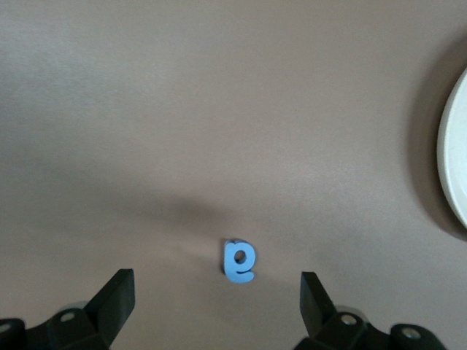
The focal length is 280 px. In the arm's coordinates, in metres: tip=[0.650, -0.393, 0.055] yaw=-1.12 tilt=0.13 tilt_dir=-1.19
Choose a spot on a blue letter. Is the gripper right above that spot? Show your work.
Blue letter: pixel (238, 262)
Going straight down, the gripper lands at: (212, 249)
Error right in the image ≈ 0.020 m
Error up in the image ≈ -0.011 m
Image right, in the arm's axes = (cos(yaw), sin(yaw)) = (cos(-1.12), sin(-1.12)) = (0.436, -0.900)
Image up, in the arm's axes = (-sin(yaw), cos(yaw)) = (0.900, 0.436)
Move = error right × image right + error up × image up = 0.020 × (0.436, -0.900) + (-0.011) × (0.900, 0.436) = (-0.001, -0.023) m
Target = tip + move = (0.650, -0.393) + (-0.001, -0.023) = (0.649, -0.416) m
Distance to move = √((-0.001)² + (-0.023)²) = 0.023 m
Lined up (within 0.02 m)? 0.023 ≥ 0.02, so no
